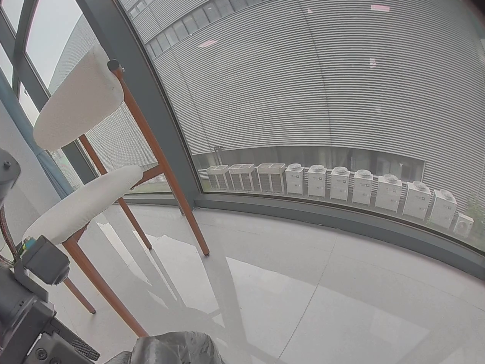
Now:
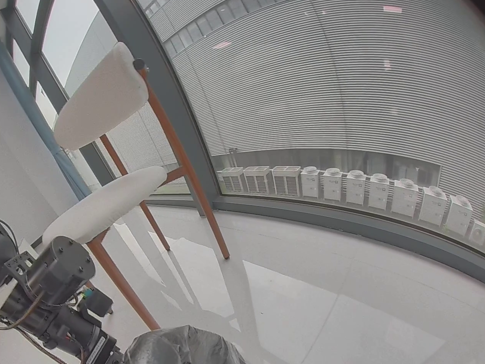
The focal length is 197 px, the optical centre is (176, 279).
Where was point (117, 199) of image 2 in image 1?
[93, 197]
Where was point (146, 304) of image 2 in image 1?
[130, 303]
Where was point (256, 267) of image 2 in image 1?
[239, 263]
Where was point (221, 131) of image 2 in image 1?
[207, 129]
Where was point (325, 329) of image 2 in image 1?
[308, 323]
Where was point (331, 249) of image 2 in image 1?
[313, 243]
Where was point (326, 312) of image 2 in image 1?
[309, 306]
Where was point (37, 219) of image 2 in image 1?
[20, 220]
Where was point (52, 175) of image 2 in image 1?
[36, 176]
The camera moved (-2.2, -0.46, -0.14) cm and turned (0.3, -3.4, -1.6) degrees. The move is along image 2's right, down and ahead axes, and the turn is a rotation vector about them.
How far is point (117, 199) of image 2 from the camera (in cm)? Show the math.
Same point in image 1: (93, 197)
Lens distortion: too large to triangulate
Depth by eye ~ 38.7 cm
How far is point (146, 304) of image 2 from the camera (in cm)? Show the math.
Same point in image 1: (130, 303)
Lens distortion: small
With the camera's turn undone = (130, 303) rotated by (-0.3, 3.4, 1.6) degrees = (141, 303)
Disparity in x = 141 - 146 = -5 px, too small to triangulate
Depth by eye ~ 80.6 cm
